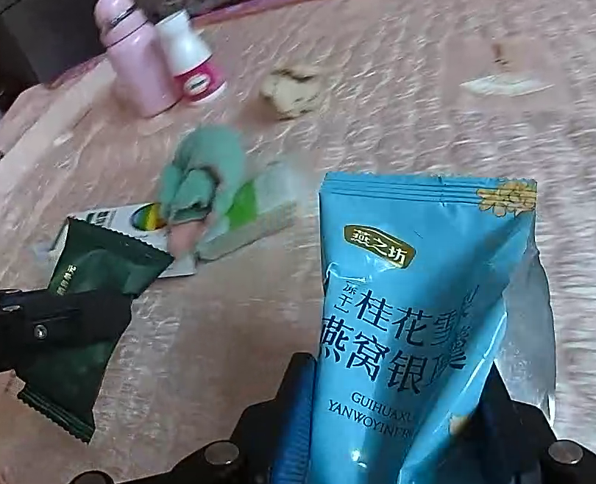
Calculate the distance from point (502,191) to point (421,145).
Options: 41.7 cm | 19.6 cm | 9.2 cm | 88.7 cm
19.6 cm

Estimate the camera's range to point (421,145).
Options: 30.3 cm | 14.2 cm | 3.2 cm | 6.7 cm
30.3 cm

How far does the camera sit from point (115,104)?
Options: 64.5 cm | 29.9 cm | 139.3 cm
64.5 cm

i need the depth for point (567,241)
Options: 20.6 cm | 43.2 cm
20.6 cm

How far does the camera sit from point (133,93)?
Options: 52.1 cm | 36.3 cm | 74.8 cm
52.1 cm

How far is point (115,104) away from point (133,93)?
Options: 15.1 cm | 29.0 cm
15.1 cm

For this image, determine the depth of point (239,218).
Options: 28.8 cm | 281.0 cm | 131.5 cm | 61.5 cm
28.8 cm

what is the distance from camera to point (400,148) minus the distance to point (502,191)
Options: 19.1 cm | 6.3 cm | 3.6 cm | 11.0 cm
19.1 cm

